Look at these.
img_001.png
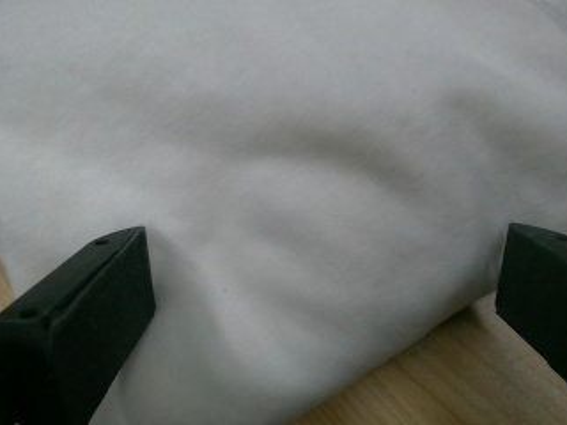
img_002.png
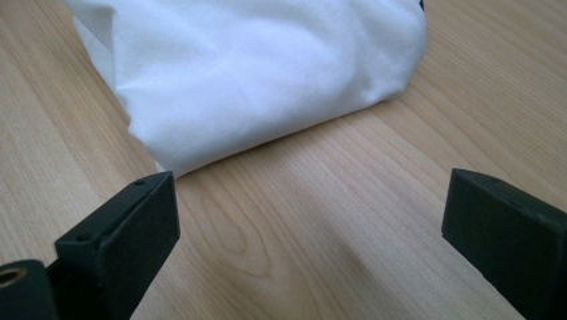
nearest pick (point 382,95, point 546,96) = point 382,95
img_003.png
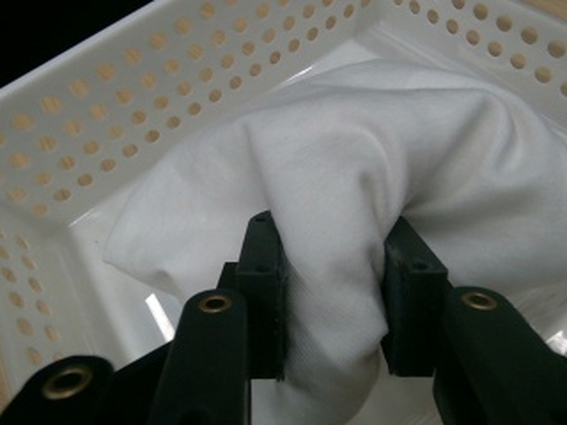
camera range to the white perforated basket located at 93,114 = 19.9 centimeters
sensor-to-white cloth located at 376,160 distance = 7.8 centimeters
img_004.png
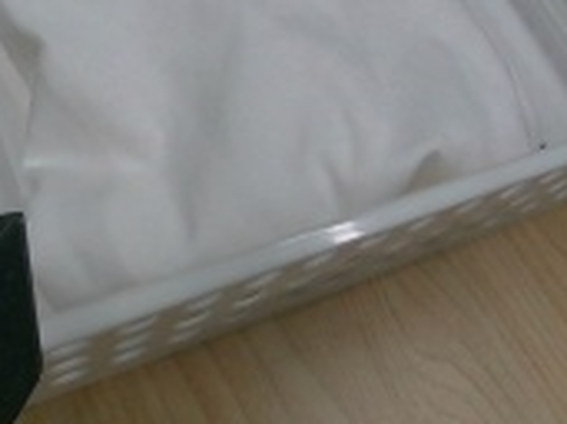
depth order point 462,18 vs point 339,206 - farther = point 462,18
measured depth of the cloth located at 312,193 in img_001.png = 7.8 centimeters
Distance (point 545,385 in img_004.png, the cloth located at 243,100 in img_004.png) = 13.3 centimeters
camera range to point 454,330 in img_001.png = 10.5 centimeters
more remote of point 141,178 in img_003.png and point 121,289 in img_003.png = point 141,178 in img_003.png
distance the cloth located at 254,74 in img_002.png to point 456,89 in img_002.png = 12.4 centimeters
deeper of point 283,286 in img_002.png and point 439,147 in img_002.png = point 439,147 in img_002.png
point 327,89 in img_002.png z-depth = 13.5 centimeters
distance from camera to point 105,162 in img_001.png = 9.0 centimeters
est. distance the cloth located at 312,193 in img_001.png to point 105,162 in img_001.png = 4.9 centimeters
